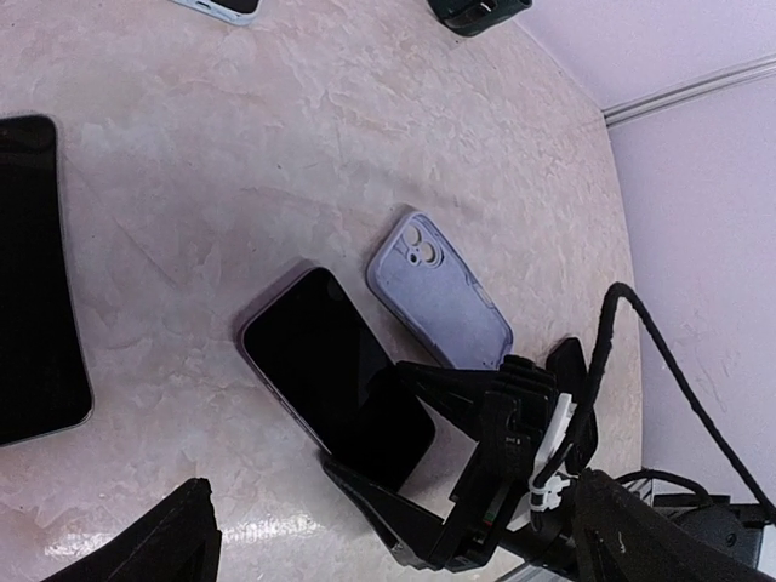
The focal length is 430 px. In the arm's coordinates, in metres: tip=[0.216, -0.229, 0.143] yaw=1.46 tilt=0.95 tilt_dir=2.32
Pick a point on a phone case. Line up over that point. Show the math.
Phone case: pixel (418, 275)
Spot straight below the gripper: (209, 438)
Gap right in the image ≈ 0.147 m
Gap up in the image ≈ 0.105 m
Image right, in the arm's axes = (cos(yaw), sin(yaw)) = (cos(1.46), sin(1.46)) = (0.111, 0.994)
Image up, in the arm's axes = (-sin(yaw), cos(yaw)) = (-0.994, 0.111)
Move = gap right × image right + gap up × image up = 0.147 × (0.111, 0.994) + 0.105 × (-0.994, 0.111) = (-0.088, 0.158) m
Target = tip + move = (0.216, -0.229) + (-0.088, 0.158) = (0.128, -0.071) m
Length of the move = √((-0.088)² + 0.158²) = 0.181 m
Lined up already (within 0.02 m)? 0.181 ≥ 0.02, so no
